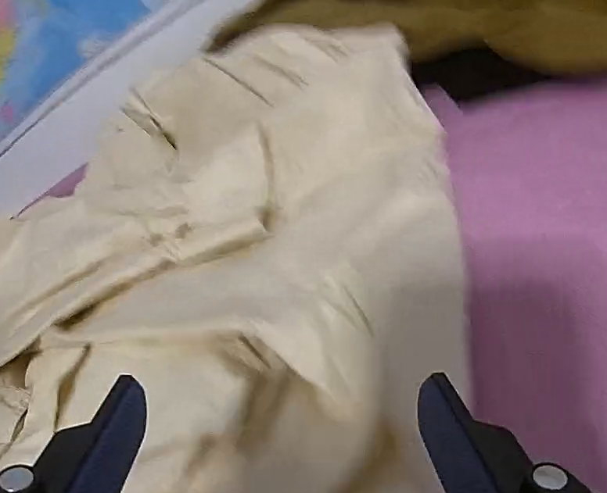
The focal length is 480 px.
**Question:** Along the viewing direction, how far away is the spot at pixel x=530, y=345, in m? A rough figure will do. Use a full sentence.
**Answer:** The distance from the camera to the spot at pixel x=530, y=345 is 0.16m.

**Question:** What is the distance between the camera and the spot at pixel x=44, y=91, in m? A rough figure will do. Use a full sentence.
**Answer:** From where the picture was taken, the spot at pixel x=44, y=91 is about 0.57m away.

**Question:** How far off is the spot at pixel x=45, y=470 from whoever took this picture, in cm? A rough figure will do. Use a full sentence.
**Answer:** From where the picture was taken, the spot at pixel x=45, y=470 is about 7cm away.

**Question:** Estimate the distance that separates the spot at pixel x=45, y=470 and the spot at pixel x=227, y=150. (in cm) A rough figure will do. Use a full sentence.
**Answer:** The direct distance between the spot at pixel x=45, y=470 and the spot at pixel x=227, y=150 works out to 27cm.

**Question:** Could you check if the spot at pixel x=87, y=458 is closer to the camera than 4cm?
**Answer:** No.

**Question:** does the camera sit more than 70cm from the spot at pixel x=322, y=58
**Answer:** No.

